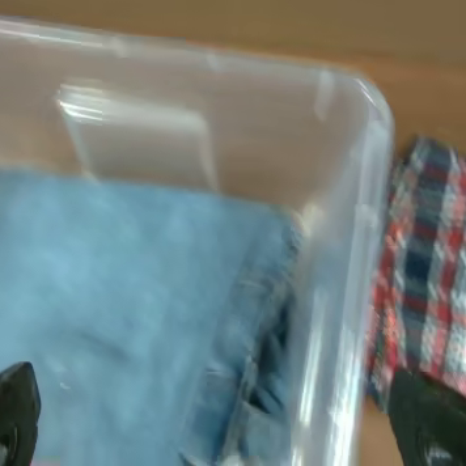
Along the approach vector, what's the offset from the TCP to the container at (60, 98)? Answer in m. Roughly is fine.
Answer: Looks like 0.19 m.
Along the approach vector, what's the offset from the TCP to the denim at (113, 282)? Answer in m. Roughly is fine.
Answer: Looks like 0.14 m.
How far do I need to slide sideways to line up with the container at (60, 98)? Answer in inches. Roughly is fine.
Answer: It's 4 in left.
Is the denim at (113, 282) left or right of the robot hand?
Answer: Left!
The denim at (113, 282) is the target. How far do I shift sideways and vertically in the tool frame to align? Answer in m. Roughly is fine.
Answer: Move the gripper 0.07 m left and 0.06 m down.
